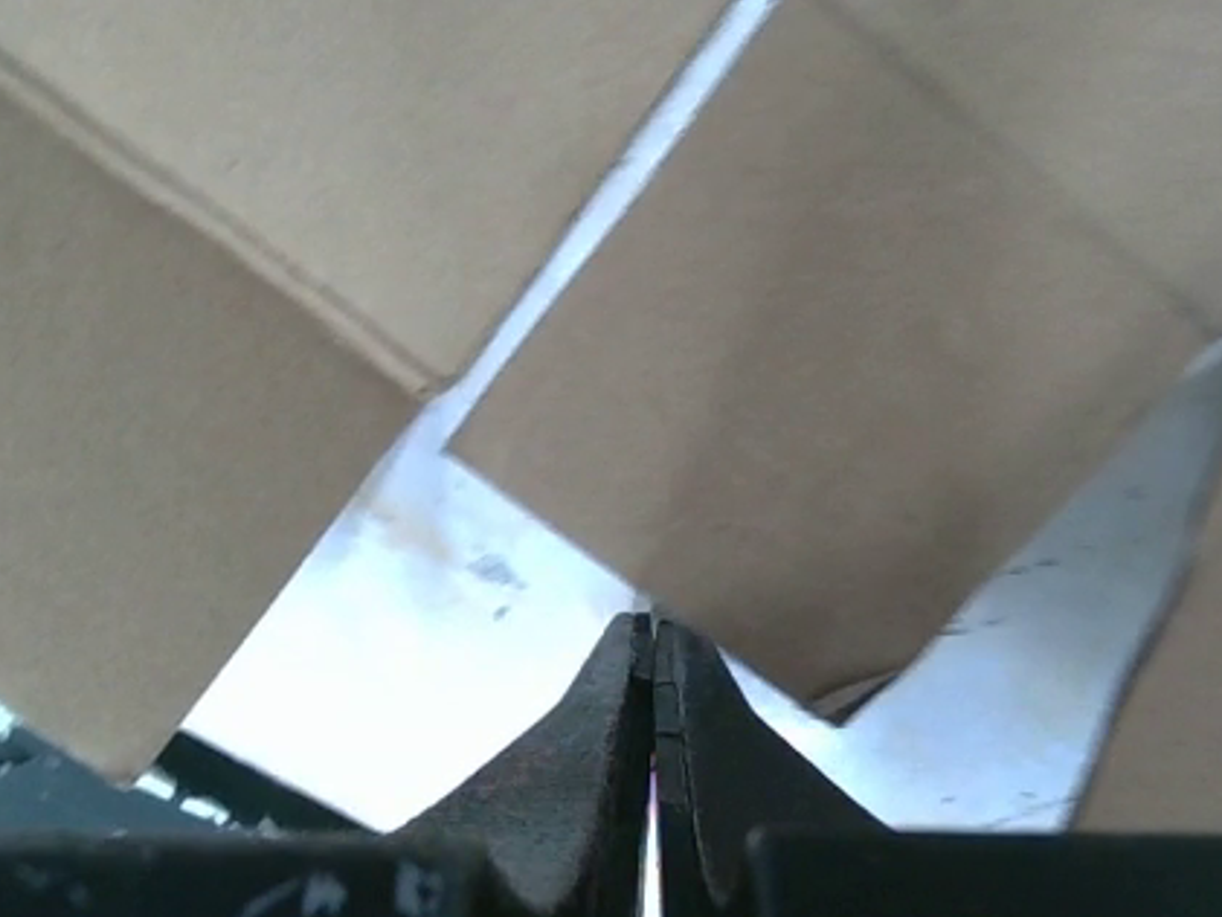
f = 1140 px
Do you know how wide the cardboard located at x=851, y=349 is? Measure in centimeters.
about 5.7 cm
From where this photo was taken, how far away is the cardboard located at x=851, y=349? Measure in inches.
about 4.8 in
